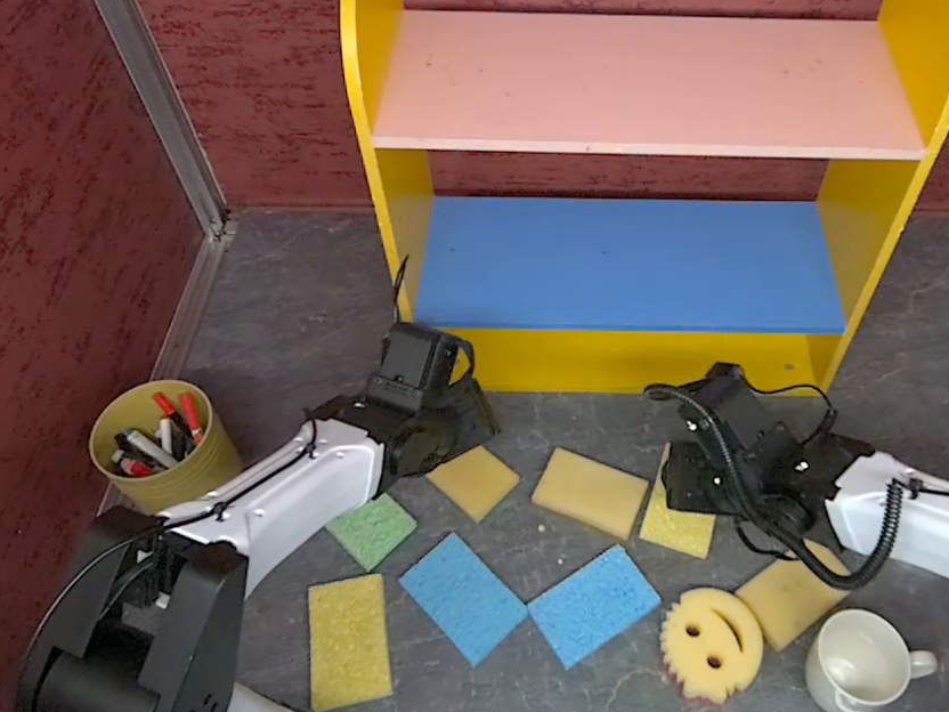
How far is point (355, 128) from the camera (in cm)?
71.9
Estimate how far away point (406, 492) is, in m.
0.949
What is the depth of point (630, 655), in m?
0.838
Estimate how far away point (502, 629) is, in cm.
83.9
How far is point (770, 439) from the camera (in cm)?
68.8
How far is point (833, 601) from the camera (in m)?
0.854
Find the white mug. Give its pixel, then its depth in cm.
(859, 663), 82.8 cm
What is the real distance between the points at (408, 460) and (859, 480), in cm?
35.1
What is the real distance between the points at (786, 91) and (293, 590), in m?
0.717
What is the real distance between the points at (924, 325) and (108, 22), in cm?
110.8
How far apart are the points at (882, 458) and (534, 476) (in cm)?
44.6
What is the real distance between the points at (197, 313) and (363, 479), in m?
0.655
